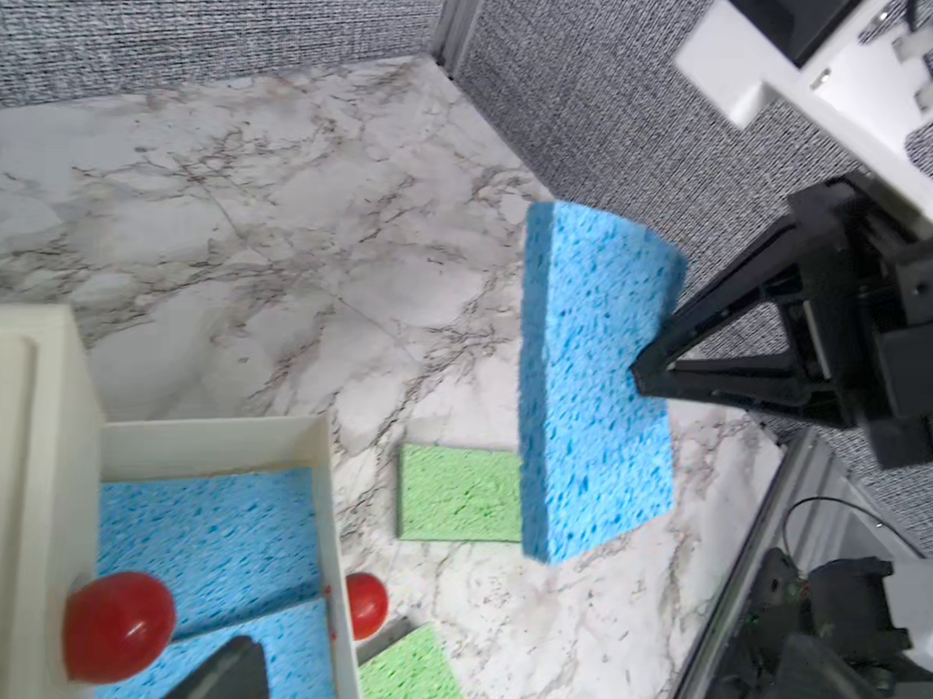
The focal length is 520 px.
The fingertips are 30.0 centimeters off the table.
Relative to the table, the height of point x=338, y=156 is 0.0 centimeters.
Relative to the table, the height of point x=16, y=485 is 21.7 centimeters.
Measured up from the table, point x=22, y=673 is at 21.9 centimeters.
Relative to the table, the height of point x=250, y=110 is 0.0 centimeters.
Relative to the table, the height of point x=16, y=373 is 21.6 centimeters.
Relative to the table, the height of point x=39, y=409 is 21.8 centimeters.
